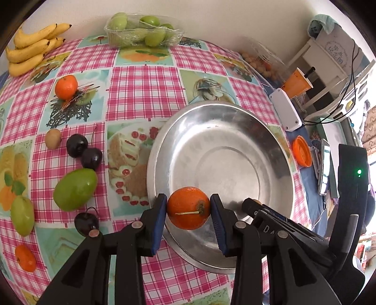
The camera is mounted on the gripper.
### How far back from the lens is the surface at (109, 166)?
The surface at (109, 166) appears at a camera distance of 6.0 inches.

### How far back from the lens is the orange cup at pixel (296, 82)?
The orange cup at pixel (296, 82) appears at a camera distance of 11.9 inches.

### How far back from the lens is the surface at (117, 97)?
The surface at (117, 97) appears at a camera distance of 7.2 inches.

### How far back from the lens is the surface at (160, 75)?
The surface at (160, 75) appears at a camera distance of 8.7 inches.

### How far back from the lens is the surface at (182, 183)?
The surface at (182, 183) appears at a camera distance of 6.8 inches.

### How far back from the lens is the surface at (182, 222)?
The surface at (182, 222) appears at a camera distance of 4.0 inches.

